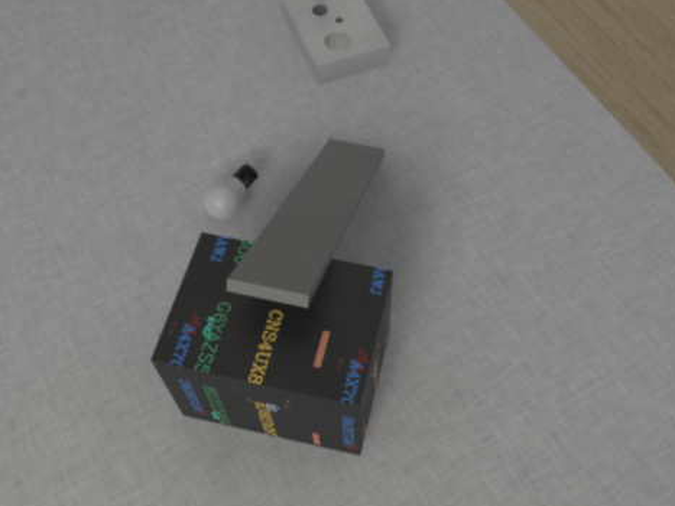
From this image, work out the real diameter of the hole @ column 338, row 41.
0.025 m.
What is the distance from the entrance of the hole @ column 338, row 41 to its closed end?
0.008 m.
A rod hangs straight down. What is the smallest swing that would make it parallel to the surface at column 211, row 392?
0°.
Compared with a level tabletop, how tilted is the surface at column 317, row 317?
0°.
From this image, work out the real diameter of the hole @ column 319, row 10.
0.015 m.
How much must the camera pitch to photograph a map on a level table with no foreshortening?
30°.
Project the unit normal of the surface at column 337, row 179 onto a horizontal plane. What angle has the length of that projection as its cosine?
58°.
